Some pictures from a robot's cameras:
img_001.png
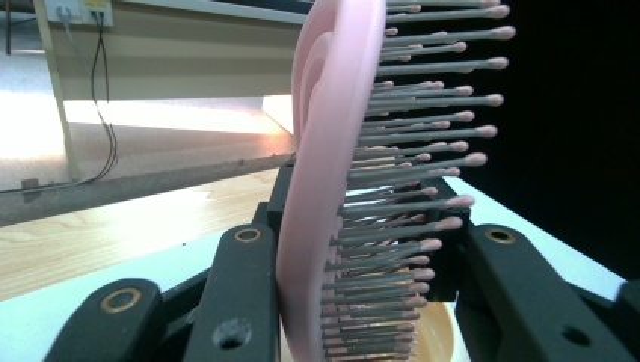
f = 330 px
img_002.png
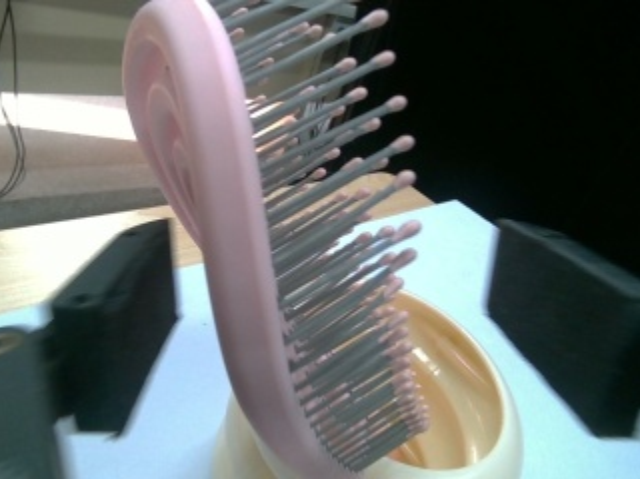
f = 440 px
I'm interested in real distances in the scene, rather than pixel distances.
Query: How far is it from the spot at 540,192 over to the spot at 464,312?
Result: The distance is about 84.0cm.
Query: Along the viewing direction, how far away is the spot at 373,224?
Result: About 43.1cm.
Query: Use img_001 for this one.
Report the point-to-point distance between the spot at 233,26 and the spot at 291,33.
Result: Around 27.8cm, point to point.
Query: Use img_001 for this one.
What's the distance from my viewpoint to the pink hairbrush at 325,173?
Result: Estimated at 5.8cm.
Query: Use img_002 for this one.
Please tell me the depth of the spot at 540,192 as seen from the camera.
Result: Depth: 107.5cm.
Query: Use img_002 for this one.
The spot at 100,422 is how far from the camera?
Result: About 6.4cm from the camera.
